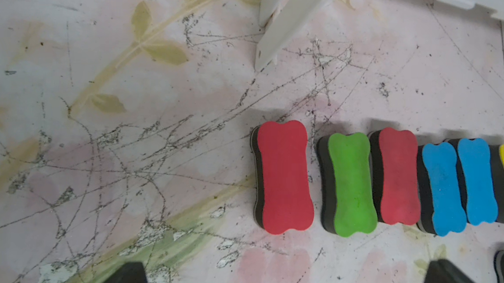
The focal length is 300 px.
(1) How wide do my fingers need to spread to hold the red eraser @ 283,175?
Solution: roughly 3.5 cm
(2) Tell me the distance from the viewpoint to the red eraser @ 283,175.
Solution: roughly 20.4 cm
